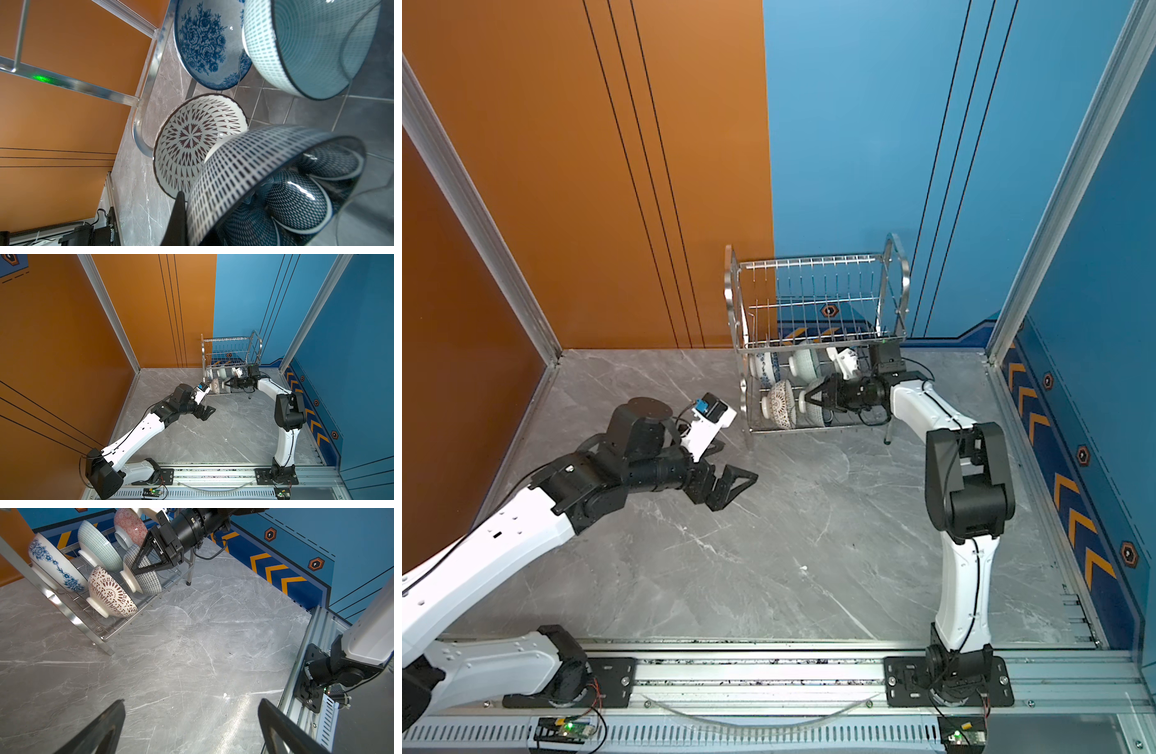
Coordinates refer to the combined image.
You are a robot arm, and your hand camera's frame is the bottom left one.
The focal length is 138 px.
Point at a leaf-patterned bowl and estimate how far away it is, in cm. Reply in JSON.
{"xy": [111, 593], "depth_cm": 25.7}
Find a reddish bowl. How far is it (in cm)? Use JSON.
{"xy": [129, 527], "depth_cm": 33.4}
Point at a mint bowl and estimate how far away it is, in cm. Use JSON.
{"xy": [97, 546], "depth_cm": 30.3}
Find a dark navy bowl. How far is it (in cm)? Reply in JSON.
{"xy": [147, 582], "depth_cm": 29.7}
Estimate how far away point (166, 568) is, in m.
0.282
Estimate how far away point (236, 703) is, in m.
0.335
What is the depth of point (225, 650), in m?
0.394
